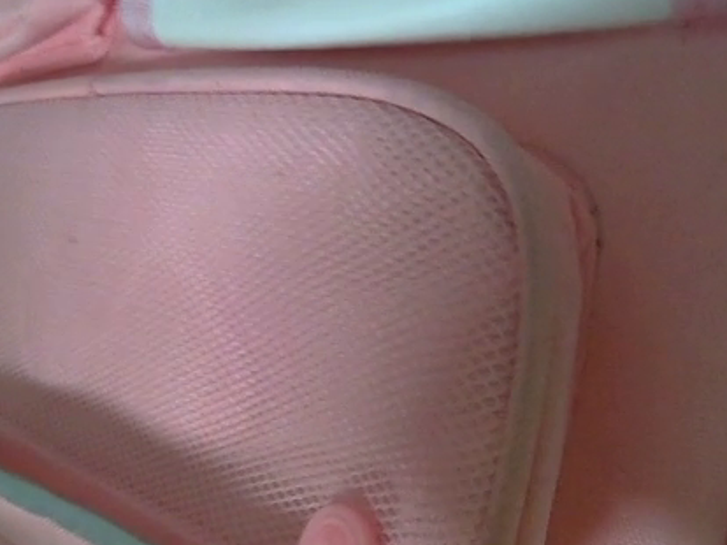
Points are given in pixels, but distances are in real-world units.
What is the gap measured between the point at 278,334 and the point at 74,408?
66 millimetres

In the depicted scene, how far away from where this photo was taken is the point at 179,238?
13.8 cm

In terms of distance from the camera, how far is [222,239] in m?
0.132

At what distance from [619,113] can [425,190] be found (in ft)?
0.123

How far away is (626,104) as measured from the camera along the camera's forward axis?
121 mm

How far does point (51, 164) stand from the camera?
0.551 feet

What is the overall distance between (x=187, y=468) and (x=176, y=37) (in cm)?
9.0

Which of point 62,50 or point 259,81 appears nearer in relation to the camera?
point 259,81

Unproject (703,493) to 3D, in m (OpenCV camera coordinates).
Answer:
(0.052, 0.034, 0.107)

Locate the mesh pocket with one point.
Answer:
(216, 334)

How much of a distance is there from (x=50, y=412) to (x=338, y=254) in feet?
0.302

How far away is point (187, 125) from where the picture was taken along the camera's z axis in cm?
13.9

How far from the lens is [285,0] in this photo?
0.437ft

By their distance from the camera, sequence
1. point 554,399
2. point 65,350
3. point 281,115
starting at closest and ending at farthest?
1. point 554,399
2. point 281,115
3. point 65,350

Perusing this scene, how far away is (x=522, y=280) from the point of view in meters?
0.101

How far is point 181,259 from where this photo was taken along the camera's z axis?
137mm

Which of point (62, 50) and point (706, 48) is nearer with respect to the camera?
point (706, 48)

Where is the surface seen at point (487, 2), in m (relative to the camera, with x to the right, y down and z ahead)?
(0.019, -0.042, 0.116)
